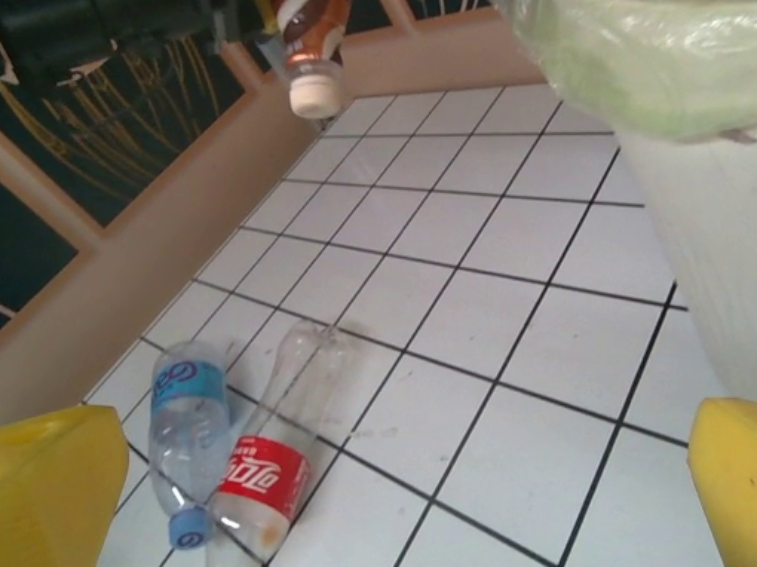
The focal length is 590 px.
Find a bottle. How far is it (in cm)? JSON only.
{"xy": [256, 500], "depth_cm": 42.2}
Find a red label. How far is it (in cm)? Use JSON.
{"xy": [269, 471], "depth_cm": 43.5}
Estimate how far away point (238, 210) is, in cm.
93.9
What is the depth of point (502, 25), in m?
0.720
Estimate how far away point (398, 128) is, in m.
0.839
